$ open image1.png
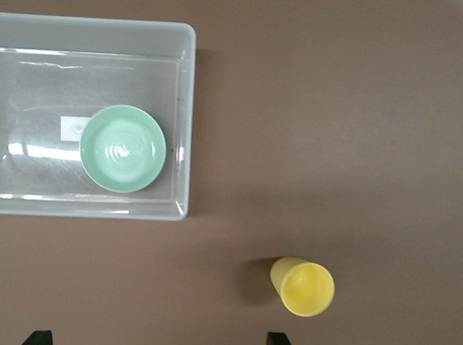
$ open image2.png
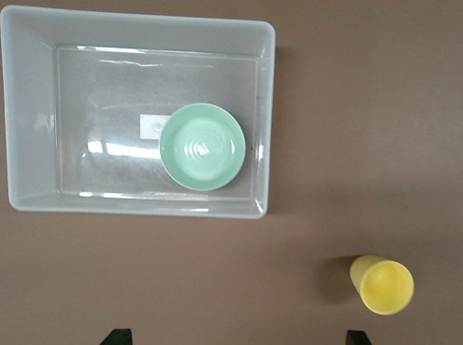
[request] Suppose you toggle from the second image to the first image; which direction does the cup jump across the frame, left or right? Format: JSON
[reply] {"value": "left"}
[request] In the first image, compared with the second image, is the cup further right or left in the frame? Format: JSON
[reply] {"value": "left"}
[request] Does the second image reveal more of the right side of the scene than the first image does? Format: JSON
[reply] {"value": "no"}
